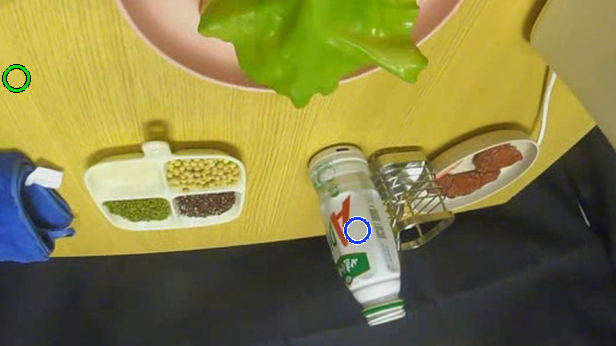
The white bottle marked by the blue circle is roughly 0.061 metres across.
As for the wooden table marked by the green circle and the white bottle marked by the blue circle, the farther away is the white bottle.
